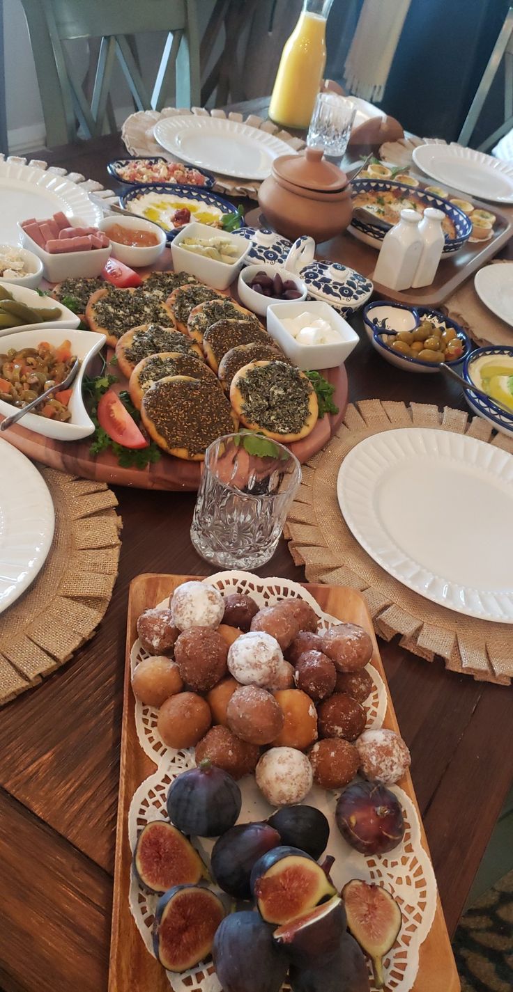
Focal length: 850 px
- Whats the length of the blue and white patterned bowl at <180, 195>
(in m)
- ~0.161m
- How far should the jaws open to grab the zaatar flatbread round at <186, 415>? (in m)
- ~0.082m
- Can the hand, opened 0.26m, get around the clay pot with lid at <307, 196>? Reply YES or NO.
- YES
